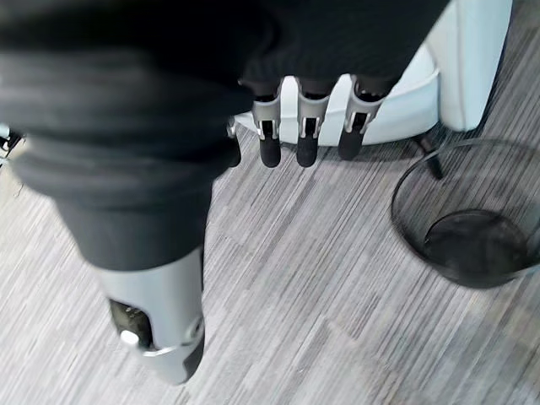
Work out how much farther pixel (338, 163) lies from the camera than pixel (162, 271) does.
A: 15.5 inches
B: 29.1 inches
C: 54.5 inches
D: 102.2 inches
Answer: B
Depth to pixel (498, 258), please.
A: 8.7 inches
B: 20.0 inches
C: 13.2 inches
Answer: B
How much is the distance from pixel (493, 320) to pixel (213, 315)?
A: 46.5 inches
B: 9.9 inches
C: 27.8 inches
D: 16.6 inches
Answer: C
What's the 3D distance pixel (498, 258) to pixel (78, 163)?
A: 17.8 inches
B: 26.9 inches
C: 11.8 inches
Answer: B
What's the camera's distance to pixel (213, 315)?
A: 17.3 inches
B: 34.1 inches
Answer: B
Which one is more in the foreground, pixel (493, 320) or pixel (180, 245)?
A: pixel (180, 245)
B: pixel (493, 320)
Answer: A
